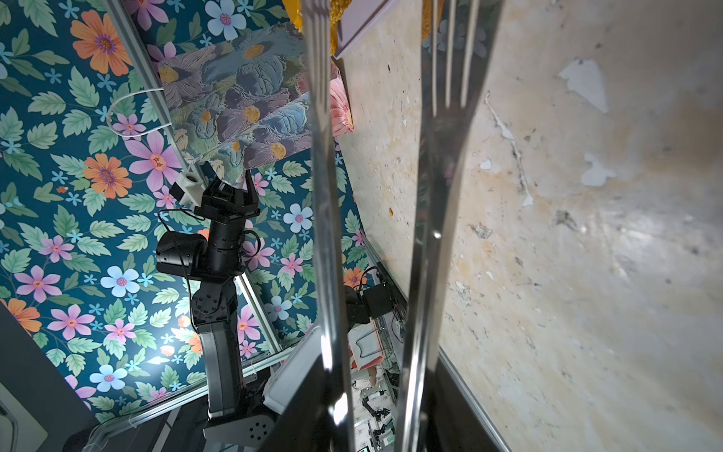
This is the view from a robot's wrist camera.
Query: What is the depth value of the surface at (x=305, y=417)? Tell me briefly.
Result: The depth at the surface at (x=305, y=417) is 2.6 in.
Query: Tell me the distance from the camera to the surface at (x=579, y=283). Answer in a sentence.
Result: The surface at (x=579, y=283) has a depth from the camera of 4.4 in.
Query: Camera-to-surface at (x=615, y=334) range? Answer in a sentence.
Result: From the viewpoint of this photo, the surface at (x=615, y=334) is 4.1 in away.
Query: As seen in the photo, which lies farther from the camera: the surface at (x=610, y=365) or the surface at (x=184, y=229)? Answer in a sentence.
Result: Seen from the camera, of the surface at (x=610, y=365) and the surface at (x=184, y=229) the further one is the surface at (x=184, y=229).
